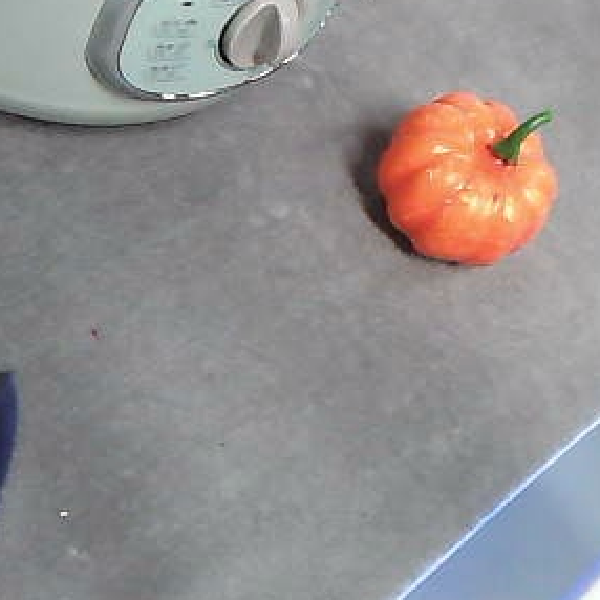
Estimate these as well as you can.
Operator: How wide does the hand have to open to take the orange pumpkin in inches? Answer in JSON.
Robot: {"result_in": 3}
Operator: Tell me the distance between the camera and the orange pumpkin. Report lengths in inches. Answer in JSON.
Robot: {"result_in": 17}
